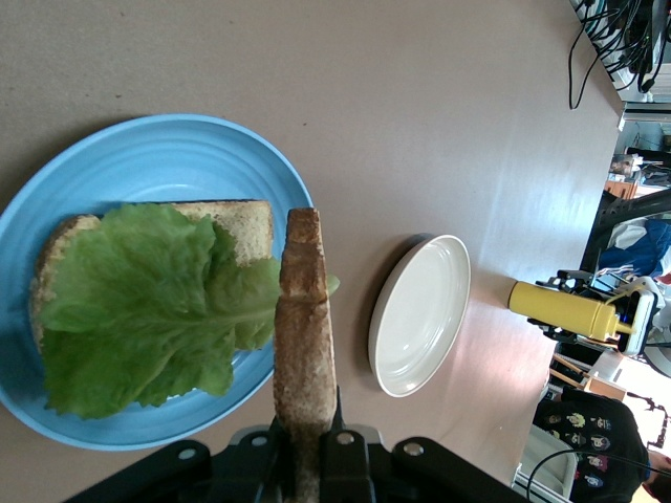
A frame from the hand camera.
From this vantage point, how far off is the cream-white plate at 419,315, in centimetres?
Estimated at 51.3 centimetres.
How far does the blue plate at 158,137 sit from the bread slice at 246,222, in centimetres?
That's roughly 7.5 centimetres.
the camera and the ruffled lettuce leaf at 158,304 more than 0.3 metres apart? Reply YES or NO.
NO
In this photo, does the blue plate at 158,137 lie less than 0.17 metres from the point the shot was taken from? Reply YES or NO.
NO
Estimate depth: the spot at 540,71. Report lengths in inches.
Maybe 24.2 inches.
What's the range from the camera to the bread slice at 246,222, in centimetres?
The depth is 26.8 centimetres.
